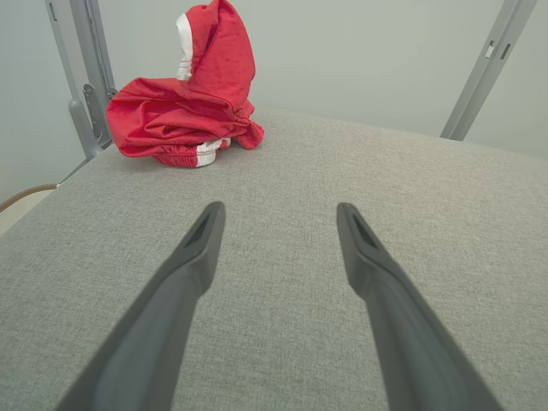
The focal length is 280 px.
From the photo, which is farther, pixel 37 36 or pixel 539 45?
pixel 539 45

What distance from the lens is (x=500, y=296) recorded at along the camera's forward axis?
0.22 meters

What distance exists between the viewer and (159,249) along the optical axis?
0.748 feet

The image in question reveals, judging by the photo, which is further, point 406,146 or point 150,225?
point 406,146

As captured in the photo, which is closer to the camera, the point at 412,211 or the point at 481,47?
the point at 412,211

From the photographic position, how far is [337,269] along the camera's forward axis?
227 millimetres

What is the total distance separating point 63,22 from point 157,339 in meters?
0.87

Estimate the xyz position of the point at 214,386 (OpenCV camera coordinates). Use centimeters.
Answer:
(-3.6, 10.9, 16.8)

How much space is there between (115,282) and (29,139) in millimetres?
591

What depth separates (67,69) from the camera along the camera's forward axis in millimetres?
652

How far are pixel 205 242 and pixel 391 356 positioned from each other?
0.06 metres

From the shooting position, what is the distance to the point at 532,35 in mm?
611

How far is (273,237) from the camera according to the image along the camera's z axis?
24.7cm

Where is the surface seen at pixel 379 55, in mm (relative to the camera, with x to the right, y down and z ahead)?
(266, -377, 678)

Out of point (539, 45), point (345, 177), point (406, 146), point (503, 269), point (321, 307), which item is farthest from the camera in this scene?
point (539, 45)

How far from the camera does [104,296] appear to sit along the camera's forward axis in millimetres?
197

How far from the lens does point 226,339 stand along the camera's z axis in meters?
0.18

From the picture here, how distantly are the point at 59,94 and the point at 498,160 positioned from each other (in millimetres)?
912

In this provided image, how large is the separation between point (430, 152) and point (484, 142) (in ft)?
1.82

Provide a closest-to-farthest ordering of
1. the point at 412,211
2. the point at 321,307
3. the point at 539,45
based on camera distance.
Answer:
the point at 321,307, the point at 412,211, the point at 539,45

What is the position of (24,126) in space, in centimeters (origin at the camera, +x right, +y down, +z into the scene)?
(-52.7, -16.7, 55.6)

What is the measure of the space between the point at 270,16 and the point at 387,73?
1.078 feet

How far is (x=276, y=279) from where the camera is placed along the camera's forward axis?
21.7 cm
